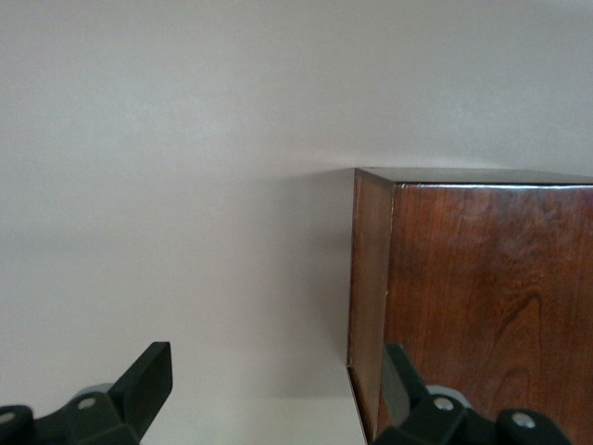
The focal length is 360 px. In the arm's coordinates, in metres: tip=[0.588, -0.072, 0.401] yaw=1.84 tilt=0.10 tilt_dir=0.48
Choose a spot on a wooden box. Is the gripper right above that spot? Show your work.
Wooden box: pixel (473, 260)
Going straight down, the gripper lands at: (287, 217)
Error right in the image ≈ 0.190 m
Error up in the image ≈ -0.013 m
Image right, in the arm's axes = (cos(yaw), sin(yaw)) = (cos(1.84), sin(1.84)) = (-0.266, 0.964)
Image up, in the arm's axes = (-sin(yaw), cos(yaw)) = (-0.964, -0.266)
Move = error right × image right + error up × image up = 0.190 × (-0.266, 0.964) + (-0.013) × (-0.964, -0.266) = (-0.038, 0.187) m
New position = tip + move = (0.588, -0.072) + (-0.038, 0.187) = (0.550, 0.115) m
Length of the move = √((-0.038)² + 0.187²) = 0.191 m
Lined up (within 0.02 m)? 0.191 ≥ 0.02, so no
